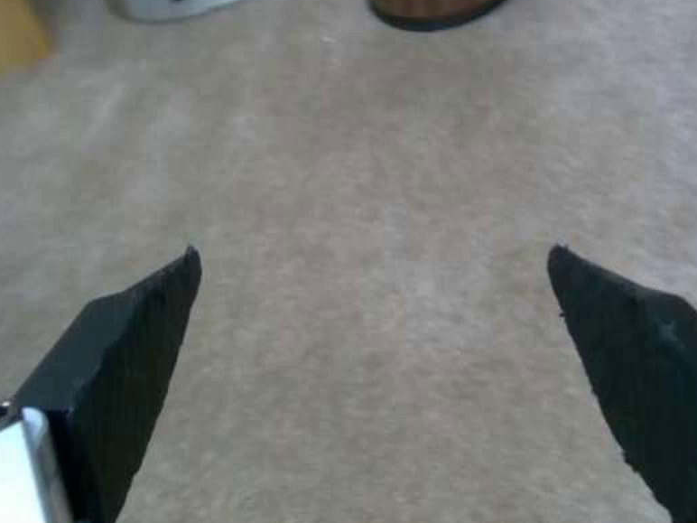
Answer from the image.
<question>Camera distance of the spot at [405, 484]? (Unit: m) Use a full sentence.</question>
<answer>The spot at [405, 484] lies at roughly 0.305 meters from the camera.</answer>
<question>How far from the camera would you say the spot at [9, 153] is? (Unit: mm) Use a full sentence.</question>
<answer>The spot at [9, 153] has a depth from the camera of 678 millimeters.</answer>
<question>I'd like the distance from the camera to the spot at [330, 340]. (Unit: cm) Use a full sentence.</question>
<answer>Along the camera's viewing axis, the spot at [330, 340] is 37.7 centimeters out.</answer>
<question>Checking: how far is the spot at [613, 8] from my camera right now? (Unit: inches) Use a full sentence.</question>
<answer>Measured from the camera, the spot at [613, 8] is 19.7 inches away.</answer>
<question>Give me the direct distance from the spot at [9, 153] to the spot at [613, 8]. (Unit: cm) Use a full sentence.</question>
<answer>A string stretched from the spot at [9, 153] to the spot at [613, 8] would measure 85.9 centimeters.</answer>
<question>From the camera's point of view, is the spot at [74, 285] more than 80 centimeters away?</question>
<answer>No.</answer>
